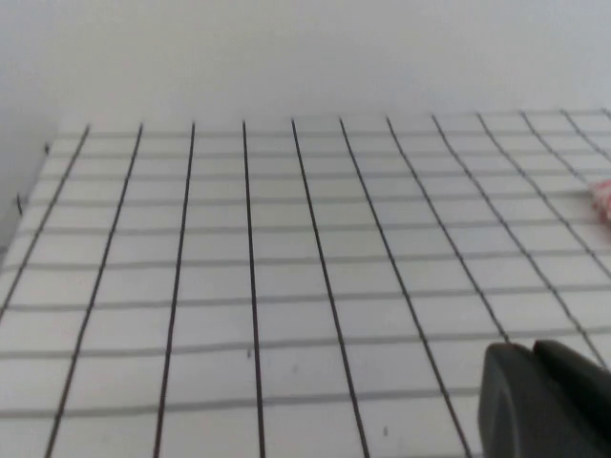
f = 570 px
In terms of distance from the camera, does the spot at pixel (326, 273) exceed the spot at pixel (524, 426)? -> yep
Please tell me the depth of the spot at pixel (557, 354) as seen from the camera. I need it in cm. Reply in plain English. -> The spot at pixel (557, 354) appears at a camera distance of 10.3 cm.
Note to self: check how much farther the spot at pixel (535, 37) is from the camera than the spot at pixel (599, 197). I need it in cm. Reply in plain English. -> The depth offset of the spot at pixel (535, 37) relative to the spot at pixel (599, 197) is 10.3 cm.
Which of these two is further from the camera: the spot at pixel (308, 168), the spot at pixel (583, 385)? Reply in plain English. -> Ranking the spot at pixel (308, 168) and the spot at pixel (583, 385) by depth, the farther comes out as the spot at pixel (308, 168).
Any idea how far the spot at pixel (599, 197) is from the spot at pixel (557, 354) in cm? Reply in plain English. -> The straight-line distance between the spot at pixel (599, 197) and the spot at pixel (557, 354) is 41.6 cm.
